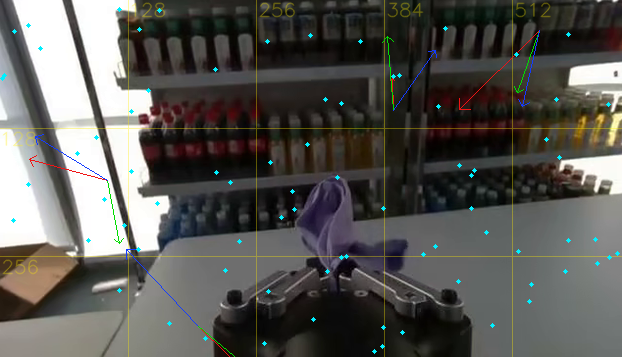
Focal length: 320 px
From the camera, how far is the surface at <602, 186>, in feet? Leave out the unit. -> 4.4
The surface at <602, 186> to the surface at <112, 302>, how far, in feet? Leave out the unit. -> 7.4
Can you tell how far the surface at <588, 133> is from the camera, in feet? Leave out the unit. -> 4.1
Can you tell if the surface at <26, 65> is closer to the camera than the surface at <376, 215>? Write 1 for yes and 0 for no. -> 0
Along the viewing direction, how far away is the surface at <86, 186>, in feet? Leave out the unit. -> 5.7
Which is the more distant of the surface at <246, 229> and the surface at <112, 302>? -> surface at <112, 302>
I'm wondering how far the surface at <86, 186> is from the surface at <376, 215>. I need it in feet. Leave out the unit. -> 5.0
